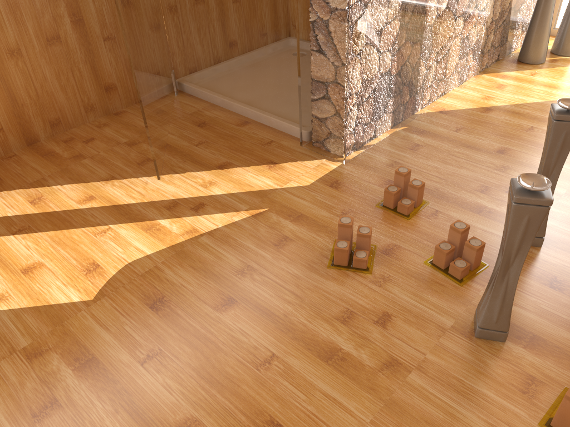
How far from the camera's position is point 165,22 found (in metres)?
2.59

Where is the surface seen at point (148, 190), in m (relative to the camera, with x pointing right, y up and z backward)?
(-0.54, 0.09, -1.97)

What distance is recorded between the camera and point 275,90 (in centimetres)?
267

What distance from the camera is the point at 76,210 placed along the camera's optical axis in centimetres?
188

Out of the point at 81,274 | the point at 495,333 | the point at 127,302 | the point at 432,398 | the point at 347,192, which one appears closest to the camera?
the point at 432,398

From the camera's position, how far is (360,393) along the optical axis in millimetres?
1198

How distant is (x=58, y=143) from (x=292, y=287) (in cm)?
148

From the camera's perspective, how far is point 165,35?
2.53 metres

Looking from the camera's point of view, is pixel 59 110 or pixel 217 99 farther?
pixel 217 99

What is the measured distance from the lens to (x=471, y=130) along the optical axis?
2.23 metres

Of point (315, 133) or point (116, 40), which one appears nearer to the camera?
point (315, 133)

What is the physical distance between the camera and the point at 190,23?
2704 mm

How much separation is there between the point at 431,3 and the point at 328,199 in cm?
96

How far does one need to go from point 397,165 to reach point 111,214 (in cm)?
114

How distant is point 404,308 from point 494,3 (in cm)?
186

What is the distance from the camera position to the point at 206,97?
2625mm

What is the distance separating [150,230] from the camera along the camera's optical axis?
1.76 metres

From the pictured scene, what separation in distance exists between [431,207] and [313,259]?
506 millimetres

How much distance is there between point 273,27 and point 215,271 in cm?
211

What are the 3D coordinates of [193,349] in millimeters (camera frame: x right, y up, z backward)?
(-247, -367, -1330)

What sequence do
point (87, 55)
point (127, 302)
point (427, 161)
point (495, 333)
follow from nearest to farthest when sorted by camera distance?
point (495, 333) < point (127, 302) < point (427, 161) < point (87, 55)

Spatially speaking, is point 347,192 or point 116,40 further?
point 116,40

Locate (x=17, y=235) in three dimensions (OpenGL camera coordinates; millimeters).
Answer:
(-961, -79, -1773)
